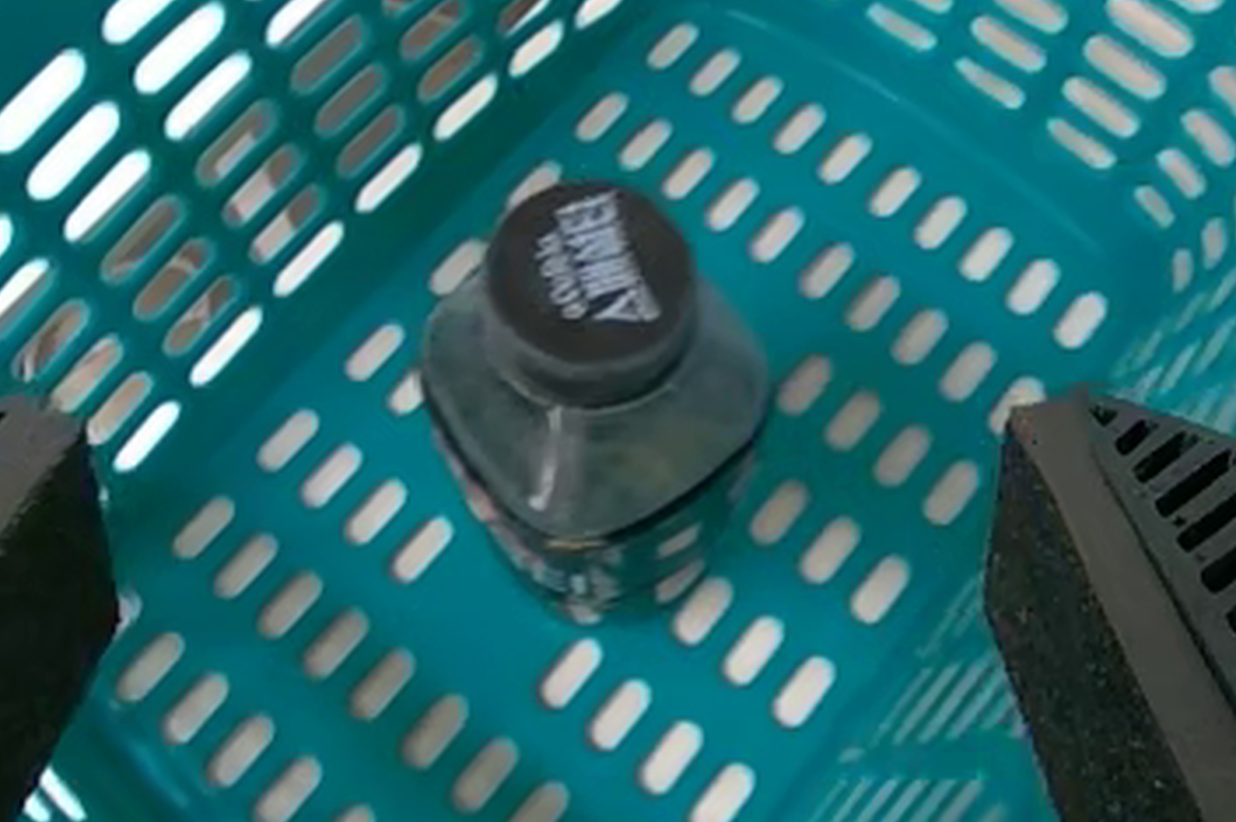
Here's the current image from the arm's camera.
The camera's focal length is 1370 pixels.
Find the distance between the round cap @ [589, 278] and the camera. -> 24.7cm
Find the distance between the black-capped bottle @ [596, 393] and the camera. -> 24.6cm
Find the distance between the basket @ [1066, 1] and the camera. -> 39.0cm
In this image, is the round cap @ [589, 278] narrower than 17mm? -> no
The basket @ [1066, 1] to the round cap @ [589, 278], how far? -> 21.1cm
